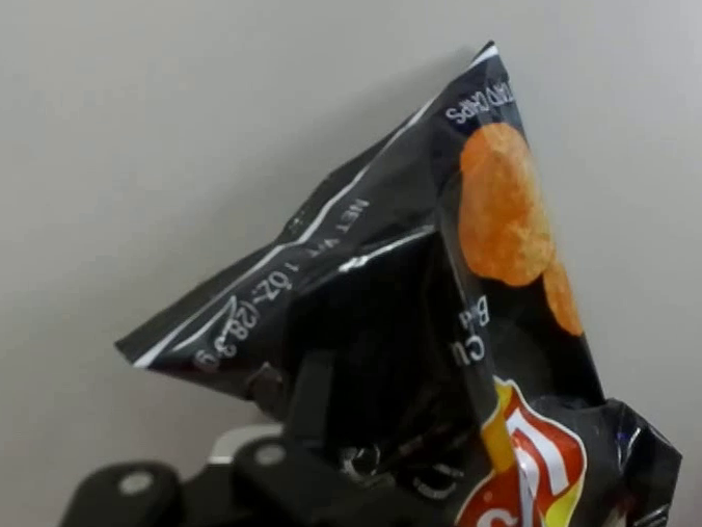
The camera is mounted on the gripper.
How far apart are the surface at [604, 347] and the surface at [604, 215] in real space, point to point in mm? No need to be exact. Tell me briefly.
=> Straight line: 43 millimetres.
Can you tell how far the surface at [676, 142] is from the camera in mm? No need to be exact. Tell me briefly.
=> Close to 230 millimetres.
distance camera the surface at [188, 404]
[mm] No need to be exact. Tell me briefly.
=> Somewhere near 232 millimetres.
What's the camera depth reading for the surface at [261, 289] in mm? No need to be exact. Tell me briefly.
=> It's about 172 millimetres away.
